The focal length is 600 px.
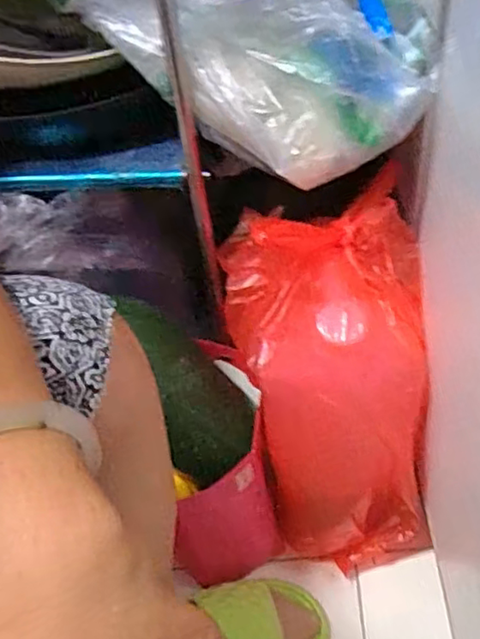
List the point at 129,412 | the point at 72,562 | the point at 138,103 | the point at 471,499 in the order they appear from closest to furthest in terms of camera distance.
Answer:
the point at 72,562, the point at 129,412, the point at 471,499, the point at 138,103

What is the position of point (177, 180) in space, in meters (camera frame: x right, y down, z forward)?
(-0.056, -0.132, 0.614)

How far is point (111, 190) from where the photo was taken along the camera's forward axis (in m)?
0.618

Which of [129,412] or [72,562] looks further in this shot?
[129,412]

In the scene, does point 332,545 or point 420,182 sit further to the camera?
point 332,545

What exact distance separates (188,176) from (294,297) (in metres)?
0.165

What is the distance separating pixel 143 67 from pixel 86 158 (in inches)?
4.58

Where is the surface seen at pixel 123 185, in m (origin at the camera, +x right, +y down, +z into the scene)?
(-0.107, -0.125, 0.616)

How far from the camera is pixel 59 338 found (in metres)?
0.336

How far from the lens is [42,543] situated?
0.748 ft

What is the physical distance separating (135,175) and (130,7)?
0.139 metres

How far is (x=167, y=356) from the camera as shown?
0.633 m

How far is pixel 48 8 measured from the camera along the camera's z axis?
0.587m

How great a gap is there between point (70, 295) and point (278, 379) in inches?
8.98

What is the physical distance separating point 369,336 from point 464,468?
18.1 cm

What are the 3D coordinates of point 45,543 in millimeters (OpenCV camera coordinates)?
(-69, 83, 228)

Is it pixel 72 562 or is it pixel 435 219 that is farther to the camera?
pixel 435 219

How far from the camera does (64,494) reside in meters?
0.237

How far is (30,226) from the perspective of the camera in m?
0.578

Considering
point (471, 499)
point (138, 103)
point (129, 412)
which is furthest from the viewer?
point (138, 103)

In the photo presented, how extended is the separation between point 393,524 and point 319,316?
25.6cm

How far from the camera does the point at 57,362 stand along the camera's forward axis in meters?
0.331

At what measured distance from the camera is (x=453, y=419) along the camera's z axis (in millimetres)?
564
